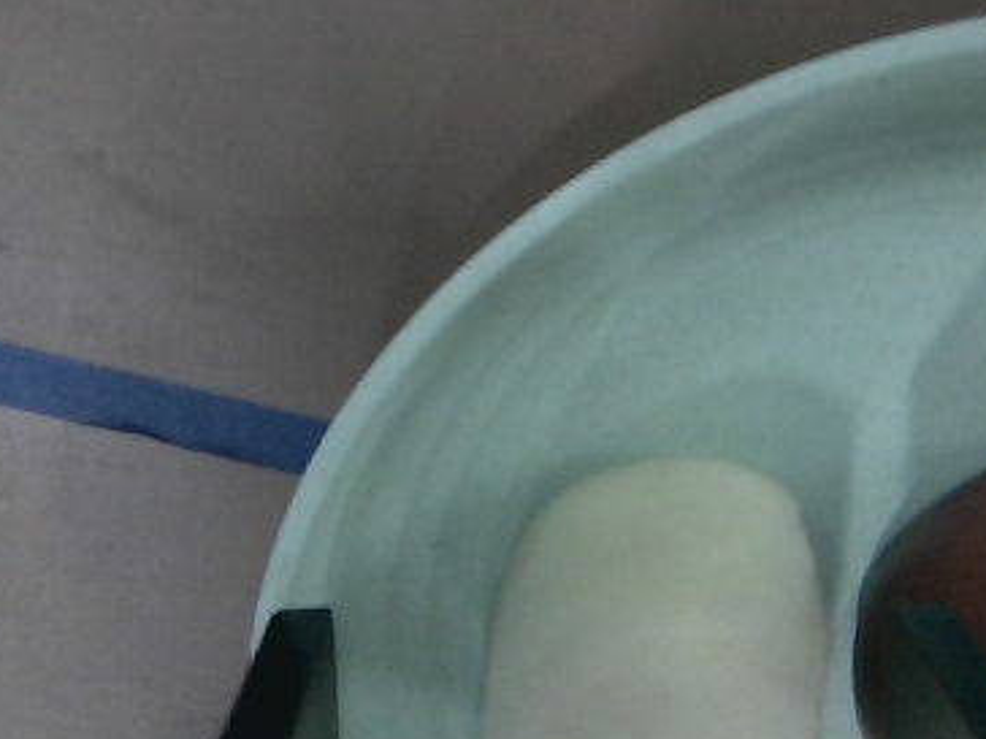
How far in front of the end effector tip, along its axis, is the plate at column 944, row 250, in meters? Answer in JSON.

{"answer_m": 0.008}

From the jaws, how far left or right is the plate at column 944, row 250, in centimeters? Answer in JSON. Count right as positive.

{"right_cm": 4.4}

